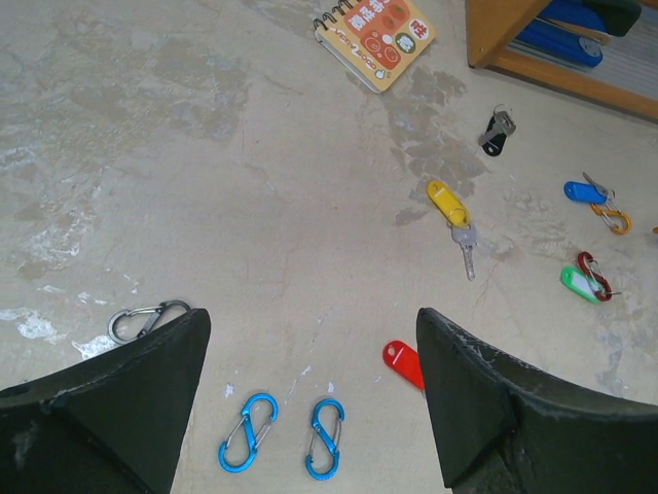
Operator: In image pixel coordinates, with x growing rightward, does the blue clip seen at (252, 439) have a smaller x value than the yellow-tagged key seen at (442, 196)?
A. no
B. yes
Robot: B
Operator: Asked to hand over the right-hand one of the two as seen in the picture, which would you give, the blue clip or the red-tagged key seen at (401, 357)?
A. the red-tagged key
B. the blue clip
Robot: A
